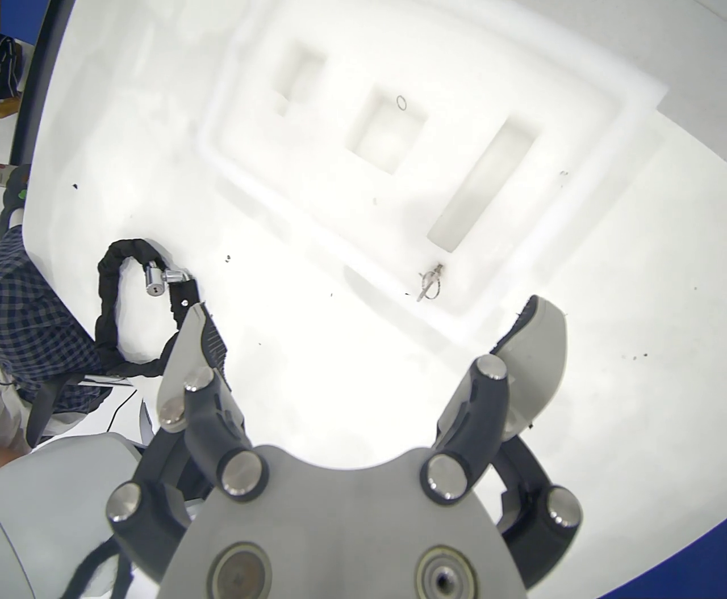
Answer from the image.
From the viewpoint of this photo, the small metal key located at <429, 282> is 20.7 centimeters away.
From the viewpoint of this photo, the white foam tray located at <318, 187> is 22.8 centimeters away.
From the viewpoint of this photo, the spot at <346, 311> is 27.4 centimeters away.
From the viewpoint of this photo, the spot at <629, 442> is 20.4 centimeters away.
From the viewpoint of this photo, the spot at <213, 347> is 10.2 centimeters away.
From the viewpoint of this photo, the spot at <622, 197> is 18.2 centimeters away.
